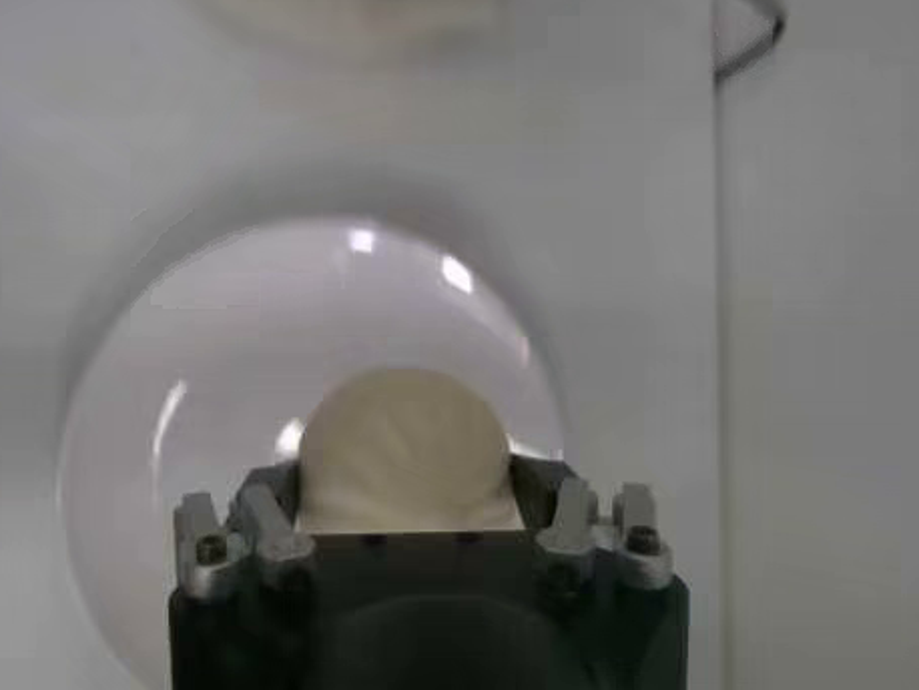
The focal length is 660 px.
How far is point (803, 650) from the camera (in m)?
0.516
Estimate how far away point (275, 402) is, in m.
0.425
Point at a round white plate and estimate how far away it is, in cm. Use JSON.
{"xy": [314, 301], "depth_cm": 42.8}
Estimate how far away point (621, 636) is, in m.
0.140
